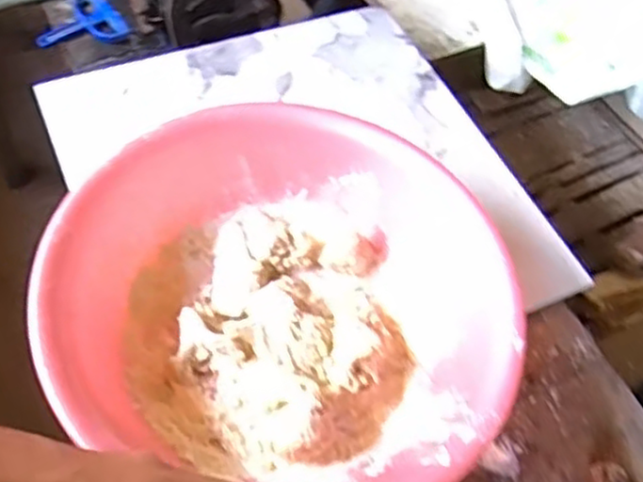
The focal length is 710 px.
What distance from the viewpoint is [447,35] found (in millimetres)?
1321

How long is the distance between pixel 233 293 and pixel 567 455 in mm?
361

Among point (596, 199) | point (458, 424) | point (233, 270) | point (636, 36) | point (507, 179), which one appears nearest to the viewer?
point (458, 424)

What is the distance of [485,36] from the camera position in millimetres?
1316

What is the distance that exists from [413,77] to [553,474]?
0.519 meters

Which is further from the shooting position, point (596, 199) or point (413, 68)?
point (596, 199)

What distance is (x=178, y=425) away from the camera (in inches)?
25.24

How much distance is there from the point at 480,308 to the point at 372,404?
13.7cm

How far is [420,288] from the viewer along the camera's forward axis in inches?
28.61

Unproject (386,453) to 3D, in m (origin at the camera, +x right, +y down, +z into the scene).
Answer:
(0.057, 0.186, 0.630)

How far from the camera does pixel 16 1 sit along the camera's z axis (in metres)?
1.291

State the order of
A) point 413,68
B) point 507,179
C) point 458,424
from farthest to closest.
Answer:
1. point 413,68
2. point 507,179
3. point 458,424

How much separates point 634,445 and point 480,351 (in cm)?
21.0

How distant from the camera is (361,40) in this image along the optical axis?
971 mm

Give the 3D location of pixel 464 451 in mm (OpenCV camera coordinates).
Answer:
(111, 163, 559)

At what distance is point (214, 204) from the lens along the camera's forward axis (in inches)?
29.90

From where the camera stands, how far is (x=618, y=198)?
4.572 feet

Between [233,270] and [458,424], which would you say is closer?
[458,424]

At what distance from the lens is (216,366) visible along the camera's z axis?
65.8 cm

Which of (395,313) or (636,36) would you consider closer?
(395,313)

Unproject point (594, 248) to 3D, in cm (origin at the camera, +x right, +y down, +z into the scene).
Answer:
(49.8, 1.2, 130.9)

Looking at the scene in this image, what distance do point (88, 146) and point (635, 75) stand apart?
887mm

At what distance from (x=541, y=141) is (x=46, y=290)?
113.4 cm
